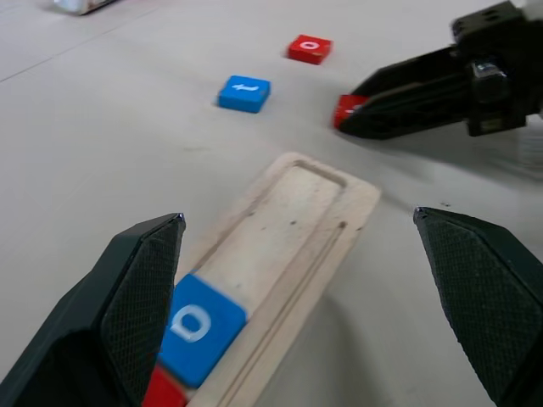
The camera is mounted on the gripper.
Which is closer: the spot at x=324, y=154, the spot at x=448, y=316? the spot at x=448, y=316
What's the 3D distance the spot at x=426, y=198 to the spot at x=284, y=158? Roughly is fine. 3 inches
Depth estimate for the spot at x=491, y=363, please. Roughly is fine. 3 inches
